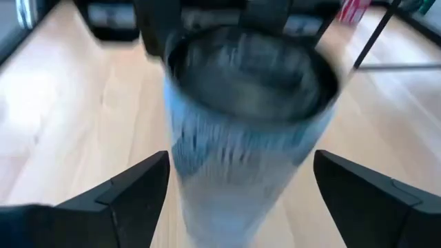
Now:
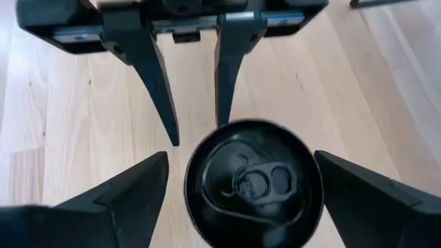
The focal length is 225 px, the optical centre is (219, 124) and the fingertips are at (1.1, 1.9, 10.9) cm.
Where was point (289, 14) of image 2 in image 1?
[308, 16]
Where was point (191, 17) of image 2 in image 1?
[218, 7]
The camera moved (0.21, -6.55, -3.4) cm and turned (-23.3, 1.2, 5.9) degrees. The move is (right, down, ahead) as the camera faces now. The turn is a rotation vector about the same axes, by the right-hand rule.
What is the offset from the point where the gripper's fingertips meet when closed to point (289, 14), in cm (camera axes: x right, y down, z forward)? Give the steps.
In image 1: (308, 16)
Lens distortion: small
Without the rotation = (308, 16) rotated by (23.3, -1.2, -5.9) degrees = (314, -146)
Shift in y = -146 - 14 = -160 px
Pixels from centre = -146 - 124 = -270 px
Depth = (focal length × move down - pixels from centre × move ahead) / shift = (225 × (-6.55) - (-270) × (-3.4)) / (-160) = (-1473.75 - 918) / (-160) = -2391.75 / (-160) = 14.9 cm
Right of the camera = (x - centre x) × depth / focal length = (289 - 219) × 14.9 / 225 = 4.6 cm
Down from the camera = (y - centre y) × depth / focal length = (14 - 124) × 14.9 / 225 = -7.3 cm
Offset = (right, down, depth) - fingertips = (4.6, -7.3, 14.9) - (1.1, 1.9, 10.9) = (3.5, -9.2, 4.0) cm
Between the fingers? no
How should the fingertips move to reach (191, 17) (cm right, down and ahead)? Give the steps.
In image 1: (218, 7)
Lens distortion: small
Without the rotation = (218, 7) rotated by (23.3, -1.2, -5.9) degrees = (189, -150)
Shift in y = -150 - 17 = -167 px
Pixels from centre = -150 - 124 = -274 px
Depth = (focal length × move down - pixels from centre × move ahead) / shift = (225 × (-6.55) - (-274) × (-3.4)) / (-167) = (-1473.75 - 931.6) / (-167) = -2405.35 / (-167) = 14.4 cm
Right of the camera = (x - centre x) × depth / focal length = (191 - 219) × 14.4 / 225 = -1.8 cm
Down from the camera = (y - centre y) × depth / focal length = (17 - 124) × 14.4 / 225 = -6.8 cm
Offset = (right, down, depth) - fingertips = (-1.8, -6.8, 14.4) - (1.1, 1.9, 10.9) = (-2.9, -8.7, 3.5) cm
Between the fingers? no
